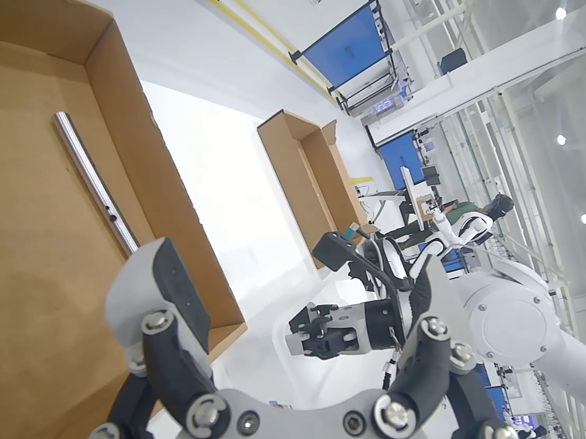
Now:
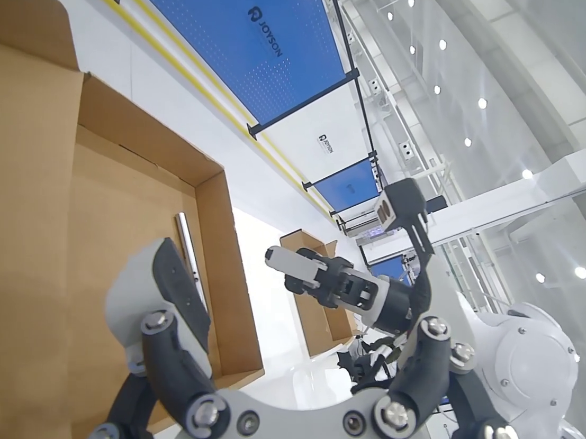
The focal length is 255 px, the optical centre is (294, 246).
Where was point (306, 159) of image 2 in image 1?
[288, 17]
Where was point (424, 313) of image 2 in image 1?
on the gripper
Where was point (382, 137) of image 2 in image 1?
out of view
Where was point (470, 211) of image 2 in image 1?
[493, 66]
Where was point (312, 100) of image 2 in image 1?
out of view
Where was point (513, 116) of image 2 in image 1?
out of view
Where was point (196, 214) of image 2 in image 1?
[97, 110]
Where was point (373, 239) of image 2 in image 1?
[380, 115]
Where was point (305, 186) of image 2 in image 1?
[293, 57]
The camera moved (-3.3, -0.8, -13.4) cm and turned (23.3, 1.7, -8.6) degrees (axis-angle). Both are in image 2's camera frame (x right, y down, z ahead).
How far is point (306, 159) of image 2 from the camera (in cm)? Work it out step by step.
In image 1: (288, 17)
Lens distortion: too large to triangulate
Depth by eye ~ 302.1 cm
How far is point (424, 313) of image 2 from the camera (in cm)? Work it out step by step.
In image 1: it moves with the camera, so can't triangulate
Depth by eye ~ 9.1 cm
